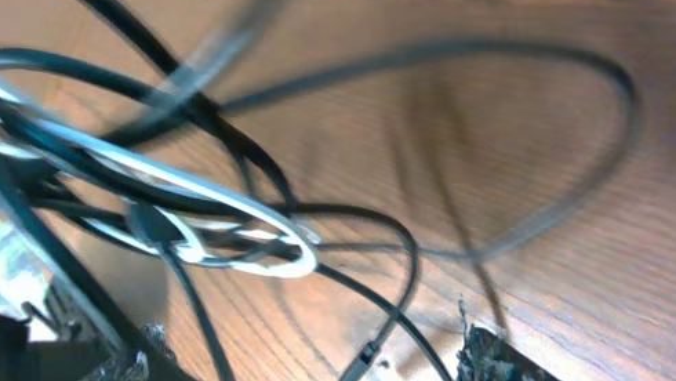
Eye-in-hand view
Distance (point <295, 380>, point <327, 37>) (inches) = 10.5
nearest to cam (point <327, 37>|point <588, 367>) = point <588, 367>
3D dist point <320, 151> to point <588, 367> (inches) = 8.6
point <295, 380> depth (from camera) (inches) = 12.0
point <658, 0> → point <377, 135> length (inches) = 6.4
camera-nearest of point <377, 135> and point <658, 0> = point <658, 0>
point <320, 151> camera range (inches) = 13.6
